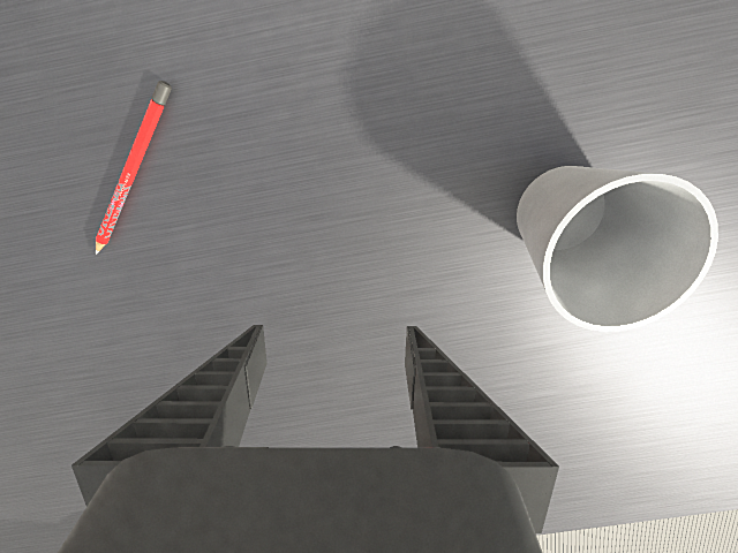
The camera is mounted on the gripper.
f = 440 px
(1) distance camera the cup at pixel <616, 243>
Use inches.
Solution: Approx. 10.0 inches.
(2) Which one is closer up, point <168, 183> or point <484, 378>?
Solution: Point <168, 183>.
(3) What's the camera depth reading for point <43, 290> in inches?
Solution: Approx. 11.4 inches.
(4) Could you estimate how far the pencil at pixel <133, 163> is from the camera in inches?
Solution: Approx. 9.8 inches.
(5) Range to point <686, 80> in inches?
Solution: Approx. 9.4 inches.
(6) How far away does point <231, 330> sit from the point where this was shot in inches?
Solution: Approx. 11.9 inches.
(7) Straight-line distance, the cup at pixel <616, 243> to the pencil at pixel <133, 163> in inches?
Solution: Approx. 11.0 inches.
